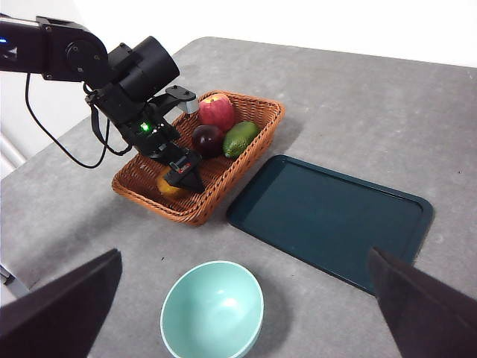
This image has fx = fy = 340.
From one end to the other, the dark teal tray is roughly 10.5 inches.
